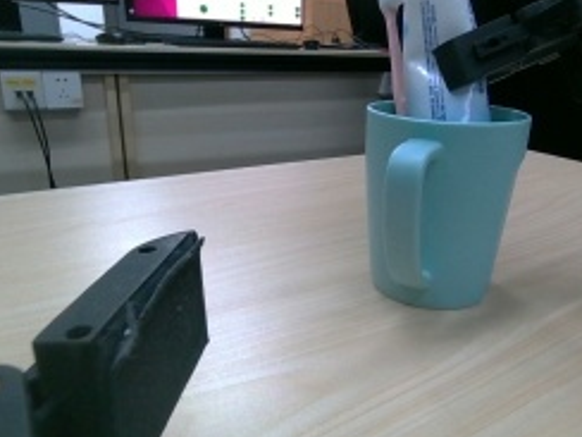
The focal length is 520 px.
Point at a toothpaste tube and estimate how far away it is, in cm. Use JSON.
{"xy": [437, 5], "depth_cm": 26.0}
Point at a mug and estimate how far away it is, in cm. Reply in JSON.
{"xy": [442, 163], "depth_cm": 24.0}
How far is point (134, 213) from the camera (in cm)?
40.1
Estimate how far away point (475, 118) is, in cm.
26.4
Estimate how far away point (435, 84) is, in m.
0.264
